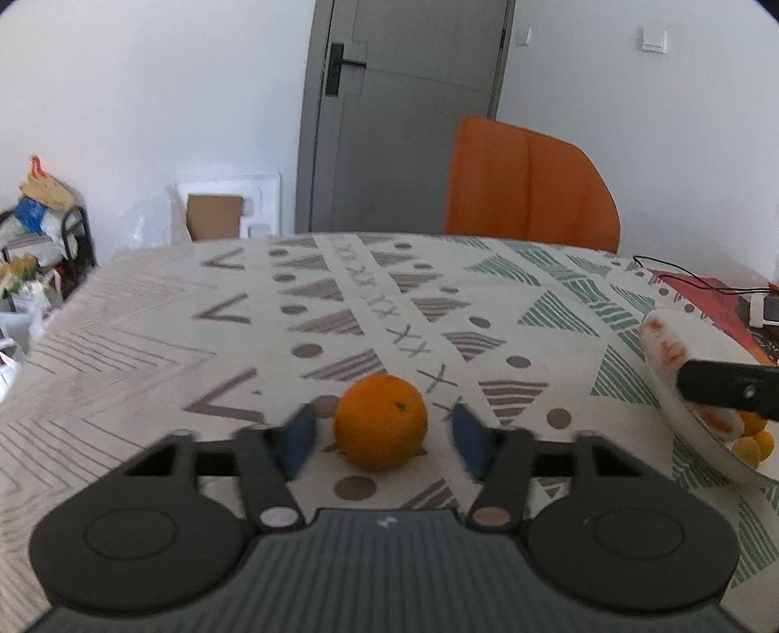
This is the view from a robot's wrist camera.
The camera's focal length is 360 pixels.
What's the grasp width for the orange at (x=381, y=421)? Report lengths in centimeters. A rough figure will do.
About 4 cm.

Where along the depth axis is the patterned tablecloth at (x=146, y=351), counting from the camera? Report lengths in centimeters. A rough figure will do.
About 19 cm.

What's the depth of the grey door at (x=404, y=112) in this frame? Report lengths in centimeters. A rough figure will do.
About 136 cm.

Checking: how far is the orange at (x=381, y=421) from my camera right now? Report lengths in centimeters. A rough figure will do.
About 14 cm.

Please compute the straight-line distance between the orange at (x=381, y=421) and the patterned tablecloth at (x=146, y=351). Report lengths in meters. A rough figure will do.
About 0.16 m.

